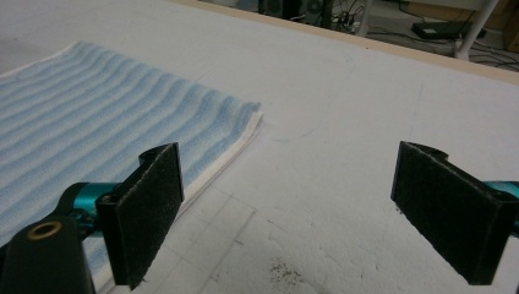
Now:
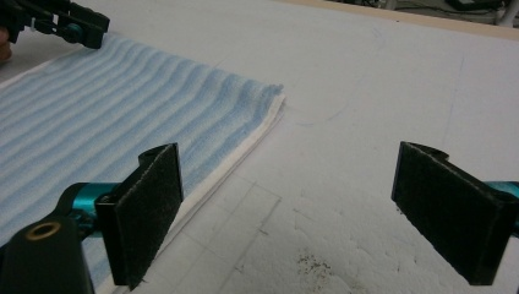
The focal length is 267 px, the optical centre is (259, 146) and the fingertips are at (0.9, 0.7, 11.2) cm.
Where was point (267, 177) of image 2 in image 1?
[243, 189]
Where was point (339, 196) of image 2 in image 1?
[310, 208]
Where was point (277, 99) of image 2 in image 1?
[255, 116]
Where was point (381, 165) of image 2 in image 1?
[349, 180]
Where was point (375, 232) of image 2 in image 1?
[342, 241]
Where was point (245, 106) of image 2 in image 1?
[224, 121]
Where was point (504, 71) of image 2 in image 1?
[457, 99]
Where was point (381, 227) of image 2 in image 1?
[347, 237]
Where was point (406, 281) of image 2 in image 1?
[369, 286]
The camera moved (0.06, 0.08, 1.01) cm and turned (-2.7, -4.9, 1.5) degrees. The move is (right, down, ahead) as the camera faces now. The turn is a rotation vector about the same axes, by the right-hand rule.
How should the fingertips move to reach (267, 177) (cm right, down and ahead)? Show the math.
In image 1: (243, 189)
Lens distortion: small
With the camera's turn undone = (243, 189) rotated by (2.7, 4.9, -1.5) degrees = (267, 176)
Shift in y = 176 − 177 = -1 px, too small to triangulate
Estimated depth ≈ 17.4 cm
Right of the camera = (x − centre x) × depth / focal length = (267 − 259) × 17.4 / 267 = 0.5 cm
Down from the camera = (y − centre y) × depth / focal length = (177 − 146) × 17.4 / 267 = 2.0 cm
From the fingertips = (right, down, depth) − fingertips = (0.5, 2.0, 17.4) − (0.9, 0.7, 11.2) = (-0.4, 1.3, 6.2) cm
Between the fingers? no
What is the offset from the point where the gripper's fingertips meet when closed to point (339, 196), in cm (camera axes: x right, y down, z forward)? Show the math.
In image 1: (310, 208)
Lens distortion: small
With the camera's turn undone = (310, 208) rotated by (2.7, 4.9, -1.5) degrees = (335, 194)
Shift in x = 335 − 339 = -4 px, too small to triangulate
Estimated depth ≈ 16.0 cm
Right of the camera = (x − centre x) × depth / focal length = (339 − 259) × 16.0 / 267 = 4.8 cm
Down from the camera = (y − centre y) × depth / focal length = (196 − 146) × 16.0 / 267 = 3.0 cm
From the fingertips = (right, down, depth) − fingertips = (4.8, 3.0, 16.0) − (0.9, 0.7, 11.2) = (3.9, 2.3, 4.8) cm
Between the fingers? no
